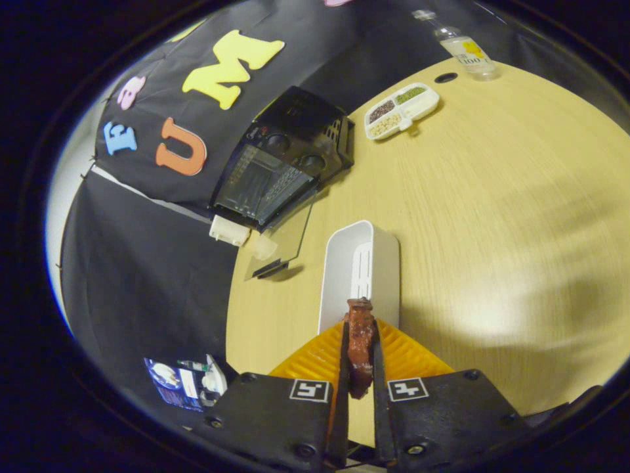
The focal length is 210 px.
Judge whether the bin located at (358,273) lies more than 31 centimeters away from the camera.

nope

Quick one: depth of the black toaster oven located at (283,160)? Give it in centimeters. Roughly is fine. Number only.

34

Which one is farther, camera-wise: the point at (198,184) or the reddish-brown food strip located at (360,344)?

point at (198,184)

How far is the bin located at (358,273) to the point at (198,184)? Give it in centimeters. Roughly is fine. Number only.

98

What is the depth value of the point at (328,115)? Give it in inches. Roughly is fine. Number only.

16

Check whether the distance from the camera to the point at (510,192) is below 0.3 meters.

yep

